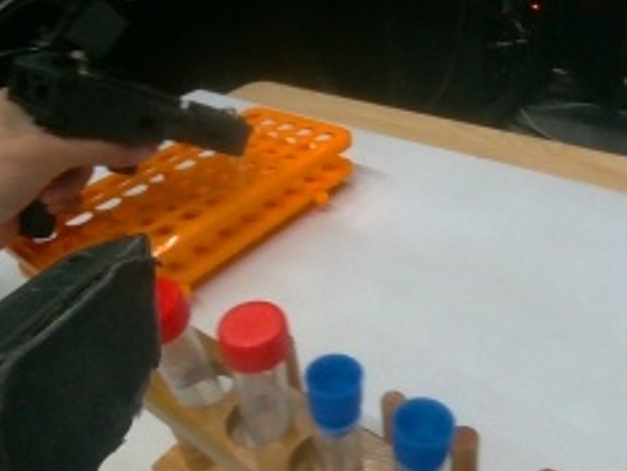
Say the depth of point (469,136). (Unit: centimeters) 57.3
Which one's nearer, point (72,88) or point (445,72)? point (72,88)
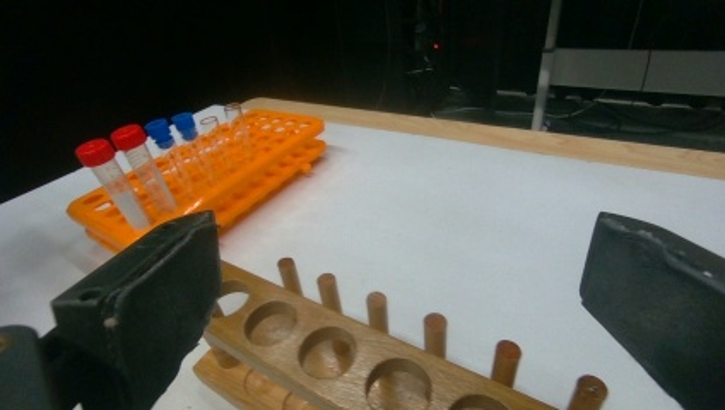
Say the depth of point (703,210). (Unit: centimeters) 30.3
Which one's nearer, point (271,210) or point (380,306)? point (380,306)
